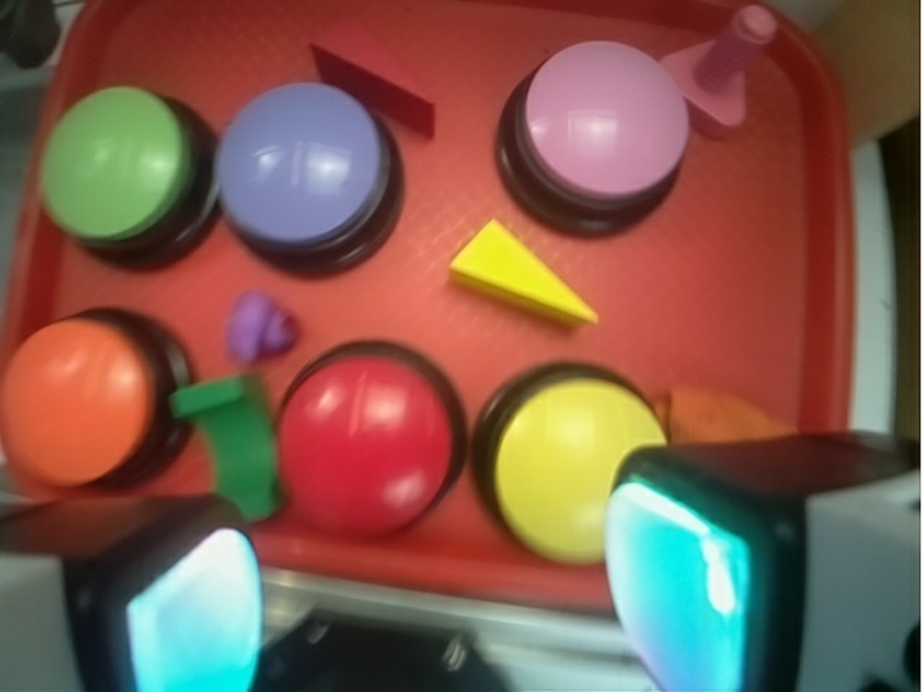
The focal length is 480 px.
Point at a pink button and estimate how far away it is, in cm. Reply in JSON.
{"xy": [605, 118], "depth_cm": 19.6}
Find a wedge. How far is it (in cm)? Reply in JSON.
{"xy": [519, 274], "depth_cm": 19.8}
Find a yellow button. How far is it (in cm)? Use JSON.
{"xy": [576, 469], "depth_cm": 18.3}
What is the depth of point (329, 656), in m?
0.190
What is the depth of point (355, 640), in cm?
19.6
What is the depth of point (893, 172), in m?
0.226
